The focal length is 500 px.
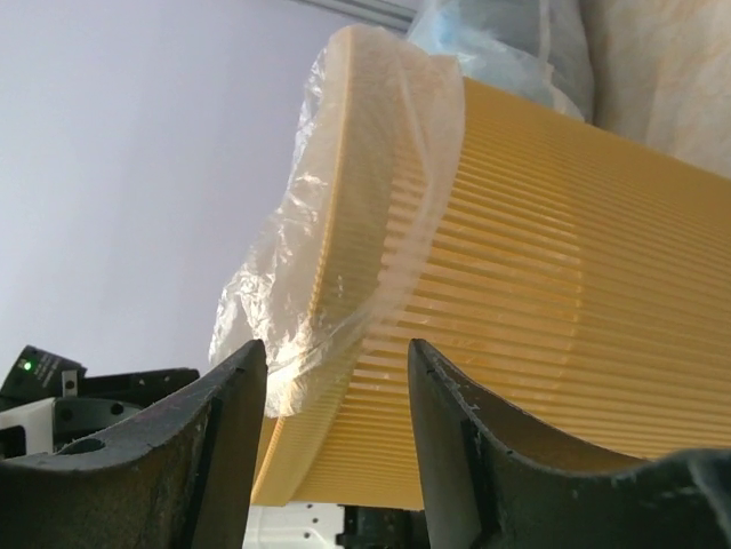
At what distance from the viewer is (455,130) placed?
8.05 inches

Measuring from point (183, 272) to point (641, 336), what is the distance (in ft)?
2.570

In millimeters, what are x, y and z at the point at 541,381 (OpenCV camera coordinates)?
(71, 43, 199)

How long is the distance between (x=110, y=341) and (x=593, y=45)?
85.2 cm

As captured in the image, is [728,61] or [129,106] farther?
[129,106]

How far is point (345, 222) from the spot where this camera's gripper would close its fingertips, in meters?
0.043

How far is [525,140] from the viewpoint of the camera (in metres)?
0.224

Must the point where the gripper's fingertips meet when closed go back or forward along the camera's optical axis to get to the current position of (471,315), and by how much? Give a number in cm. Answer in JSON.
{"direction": "forward", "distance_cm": 4.0}

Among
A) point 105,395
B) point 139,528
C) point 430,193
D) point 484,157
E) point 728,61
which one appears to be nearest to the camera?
point 139,528

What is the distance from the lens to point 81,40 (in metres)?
0.791

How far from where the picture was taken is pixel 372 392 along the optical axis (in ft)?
0.603

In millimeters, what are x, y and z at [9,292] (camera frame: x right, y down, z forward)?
(-599, 30, 804)

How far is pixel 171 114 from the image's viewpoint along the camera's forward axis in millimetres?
833

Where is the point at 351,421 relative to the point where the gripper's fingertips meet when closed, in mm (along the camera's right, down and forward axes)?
(3, 35, 42)

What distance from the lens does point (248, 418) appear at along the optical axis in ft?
0.374

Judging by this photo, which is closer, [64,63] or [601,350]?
[601,350]

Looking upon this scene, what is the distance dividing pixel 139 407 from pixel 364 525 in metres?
0.369

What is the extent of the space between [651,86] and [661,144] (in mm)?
70

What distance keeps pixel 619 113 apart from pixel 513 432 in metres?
0.527

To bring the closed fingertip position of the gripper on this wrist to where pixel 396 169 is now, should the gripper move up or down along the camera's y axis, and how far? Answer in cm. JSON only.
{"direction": "up", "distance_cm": 6.0}

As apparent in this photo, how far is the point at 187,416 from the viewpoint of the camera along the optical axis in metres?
0.085

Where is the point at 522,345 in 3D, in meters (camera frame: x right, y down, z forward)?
(0.061, 0.028, 0.195)

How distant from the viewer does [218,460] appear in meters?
0.088

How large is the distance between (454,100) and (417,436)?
147 millimetres

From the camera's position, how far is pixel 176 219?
2.791 feet

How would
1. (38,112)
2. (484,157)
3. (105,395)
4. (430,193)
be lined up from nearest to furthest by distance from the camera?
(430,193)
(484,157)
(105,395)
(38,112)
